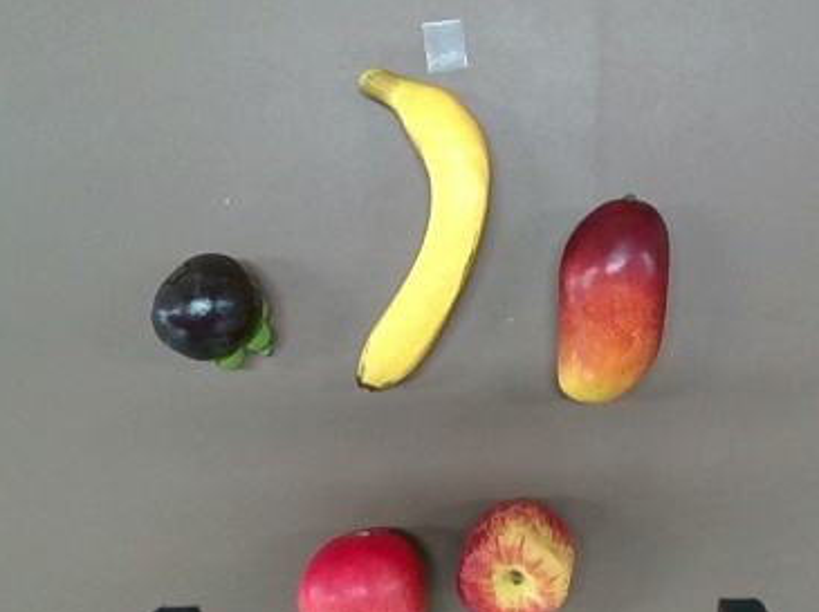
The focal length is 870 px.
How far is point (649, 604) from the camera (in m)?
0.564
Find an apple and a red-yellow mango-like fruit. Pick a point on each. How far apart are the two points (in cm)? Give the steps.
Apple: pixel (517, 566), depth ≈ 49.7 cm
Red-yellow mango-like fruit: pixel (615, 252), depth ≈ 48.3 cm
Gap in the image plane ≈ 18.7 cm
Depth gap = 49.7 − 48.3 = 1.4 cm
Total distance = √(gap in the image plane² + depth gap²) = √(18.7² + 1.4²) = 18.8 cm
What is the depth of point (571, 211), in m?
0.535
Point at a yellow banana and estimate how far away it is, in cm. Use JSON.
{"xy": [440, 128], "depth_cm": 50.2}
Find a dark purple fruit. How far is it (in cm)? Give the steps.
Location: (212, 308)
Opposite edges: (151, 310), (268, 310)
Size in pixels = 268 − 151 = 117 px
Actual size ≈ 6.4 cm
Distance = focal length × actual size / size in pixels = 870 × 6.4 / 117 = 47.6 cm
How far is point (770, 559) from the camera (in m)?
0.560
